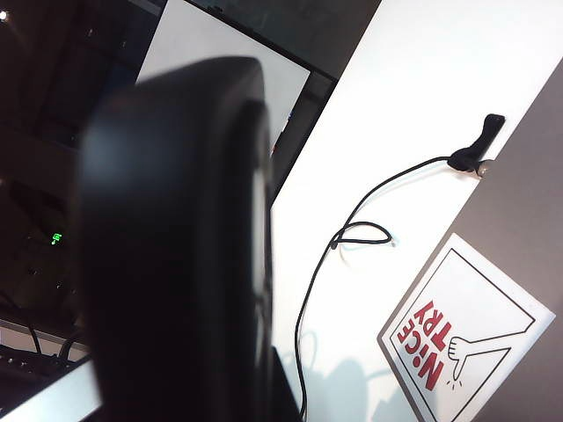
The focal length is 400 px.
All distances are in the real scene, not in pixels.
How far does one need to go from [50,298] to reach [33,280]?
10.42 inches

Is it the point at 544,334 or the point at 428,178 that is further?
the point at 428,178

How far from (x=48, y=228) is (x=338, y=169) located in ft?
14.509

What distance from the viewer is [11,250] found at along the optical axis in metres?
4.211

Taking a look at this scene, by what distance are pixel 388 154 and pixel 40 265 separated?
4778 millimetres

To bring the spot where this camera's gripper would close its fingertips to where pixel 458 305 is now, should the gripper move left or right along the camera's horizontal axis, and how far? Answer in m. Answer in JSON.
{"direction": "right", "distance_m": 0.109}

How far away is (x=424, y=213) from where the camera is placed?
335 mm

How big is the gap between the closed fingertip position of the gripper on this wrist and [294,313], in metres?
0.413

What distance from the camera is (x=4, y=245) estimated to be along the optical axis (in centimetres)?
418.2

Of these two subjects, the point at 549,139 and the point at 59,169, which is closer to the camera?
the point at 549,139

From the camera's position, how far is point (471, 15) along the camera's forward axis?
15.71 inches

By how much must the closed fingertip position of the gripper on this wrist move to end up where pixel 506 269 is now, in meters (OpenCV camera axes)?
(0.125, -0.005, 0.118)

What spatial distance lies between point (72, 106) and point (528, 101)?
168.35 inches

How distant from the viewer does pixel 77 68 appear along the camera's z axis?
373.5cm

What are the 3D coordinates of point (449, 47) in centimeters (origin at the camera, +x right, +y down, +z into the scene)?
(16.7, -16.7, 41.4)

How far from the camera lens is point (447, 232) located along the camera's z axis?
0.268 m

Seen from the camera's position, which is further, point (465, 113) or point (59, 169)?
point (59, 169)

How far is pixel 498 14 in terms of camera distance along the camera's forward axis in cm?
35.5

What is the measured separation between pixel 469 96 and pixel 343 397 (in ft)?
0.908

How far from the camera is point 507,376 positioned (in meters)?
0.189

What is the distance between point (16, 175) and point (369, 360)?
4271mm

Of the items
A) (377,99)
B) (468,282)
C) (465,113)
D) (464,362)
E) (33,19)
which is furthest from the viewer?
(33,19)

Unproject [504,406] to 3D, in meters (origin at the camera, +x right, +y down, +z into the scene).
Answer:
(0.100, 0.091, 0.184)

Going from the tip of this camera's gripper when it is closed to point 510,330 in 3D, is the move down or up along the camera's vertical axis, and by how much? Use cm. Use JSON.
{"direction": "down", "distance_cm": 2.2}

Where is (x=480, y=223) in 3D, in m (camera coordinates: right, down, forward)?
(0.118, 0.009, 0.244)

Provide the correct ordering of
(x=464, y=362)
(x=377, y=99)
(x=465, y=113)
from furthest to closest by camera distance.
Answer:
(x=377, y=99) → (x=465, y=113) → (x=464, y=362)

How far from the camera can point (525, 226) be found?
0.213m
